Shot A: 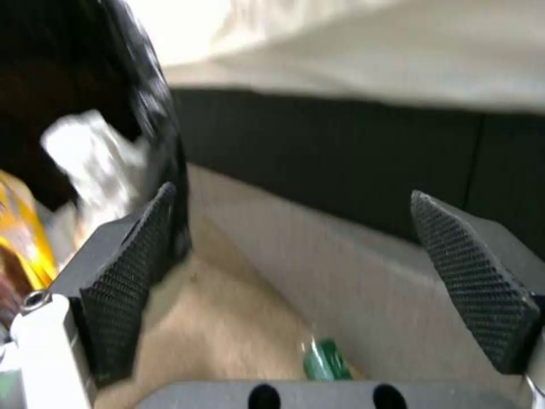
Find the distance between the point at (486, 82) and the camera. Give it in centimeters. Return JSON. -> {"value_cm": 21.5}
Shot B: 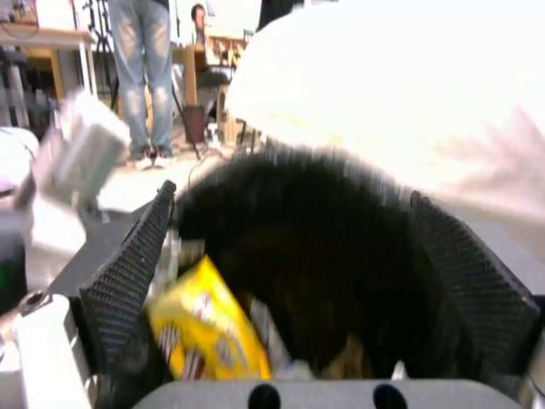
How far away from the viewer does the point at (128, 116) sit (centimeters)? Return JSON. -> {"value_cm": 170.7}
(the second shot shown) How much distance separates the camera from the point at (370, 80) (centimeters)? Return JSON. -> {"value_cm": 38.2}
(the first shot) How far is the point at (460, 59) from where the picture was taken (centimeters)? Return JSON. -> {"value_cm": 21.1}
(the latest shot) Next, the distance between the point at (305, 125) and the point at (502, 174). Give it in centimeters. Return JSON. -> {"value_cm": 33.0}
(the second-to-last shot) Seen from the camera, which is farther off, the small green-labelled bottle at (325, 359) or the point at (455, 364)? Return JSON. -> {"value": "small green-labelled bottle at (325, 359)"}
